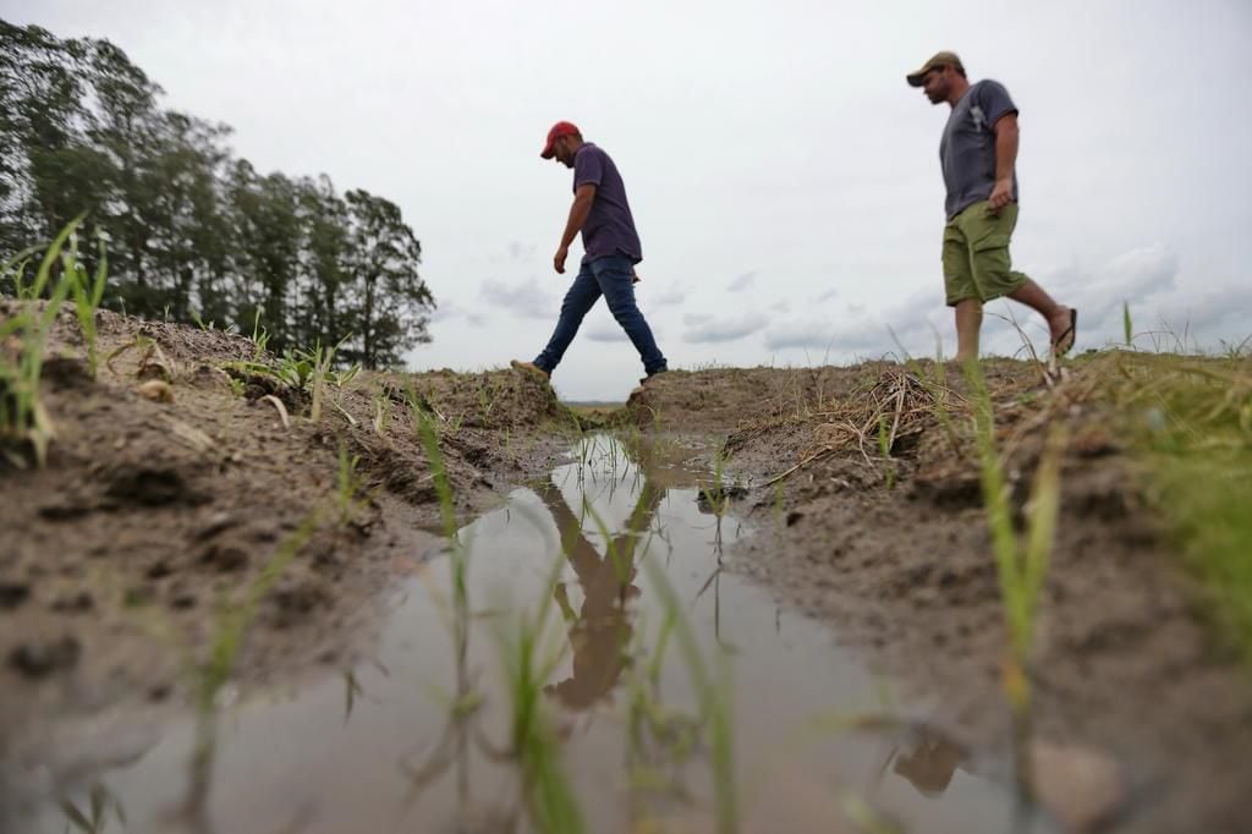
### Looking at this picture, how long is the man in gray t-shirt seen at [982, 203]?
Approximately 1.72 meters.

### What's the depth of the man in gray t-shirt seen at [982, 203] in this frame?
Approximately 3.64 meters.

